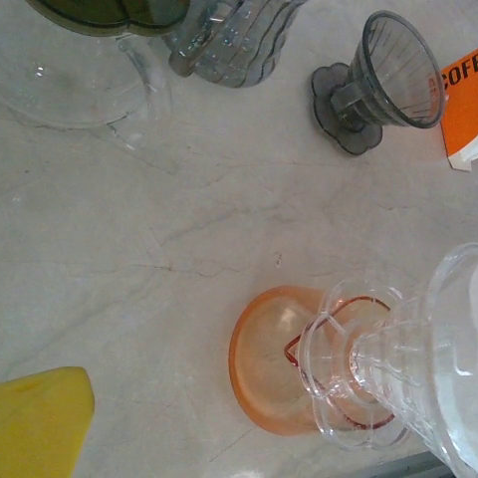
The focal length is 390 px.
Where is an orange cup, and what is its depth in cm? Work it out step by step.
Pixel: (265, 363)
Endpoints: (311, 289), (311, 431)
Apparent size = 431 - 289 = 142 px
Actual size ≈ 10.8 cm
Depth = focal length × actual size / apparent size = 390 × 10.8 / 142 = 29.7 cm
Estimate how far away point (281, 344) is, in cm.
29.5
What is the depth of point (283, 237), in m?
0.32
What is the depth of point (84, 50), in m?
0.25
